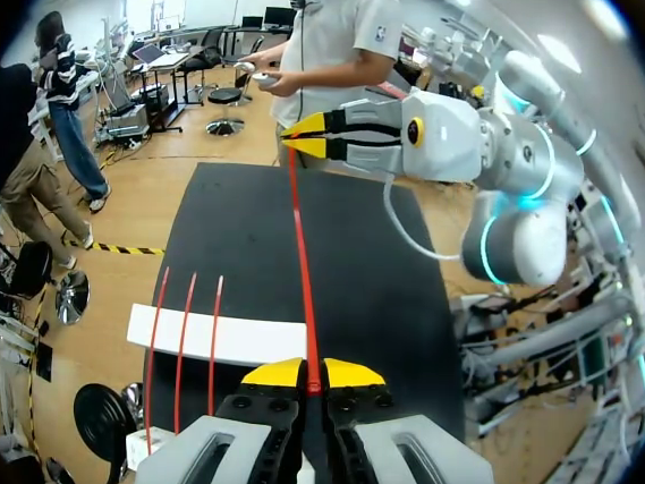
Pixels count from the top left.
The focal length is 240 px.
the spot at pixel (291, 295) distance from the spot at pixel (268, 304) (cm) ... 5
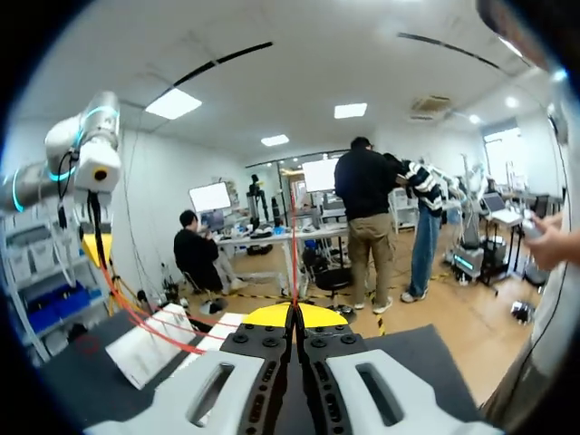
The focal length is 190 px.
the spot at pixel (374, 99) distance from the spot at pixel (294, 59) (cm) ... 173
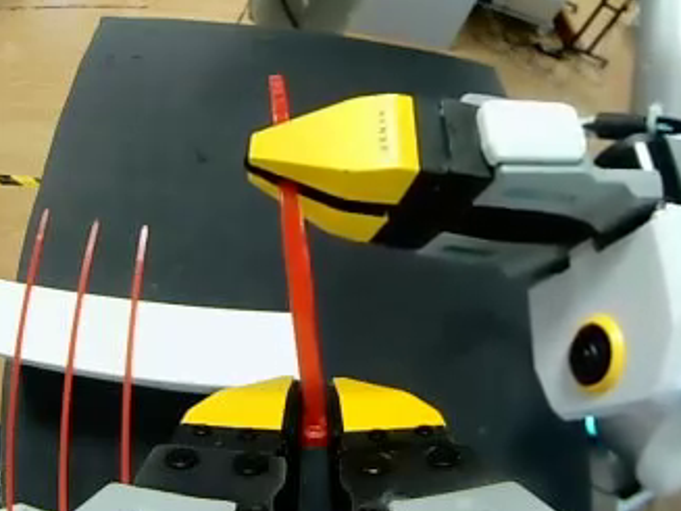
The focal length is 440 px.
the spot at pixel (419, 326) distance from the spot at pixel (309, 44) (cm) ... 45
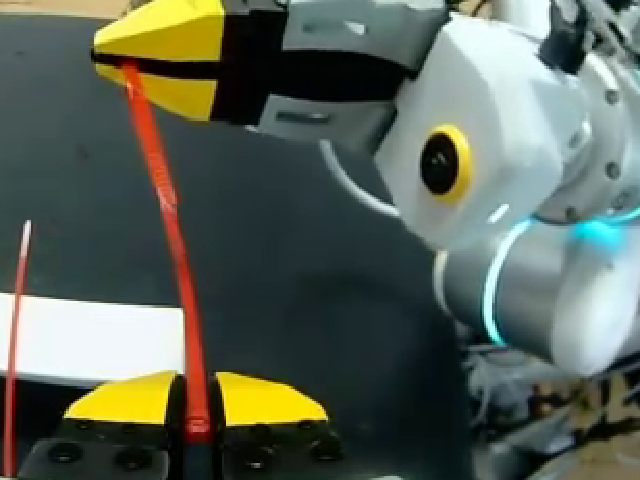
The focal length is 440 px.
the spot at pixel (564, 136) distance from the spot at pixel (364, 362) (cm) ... 41
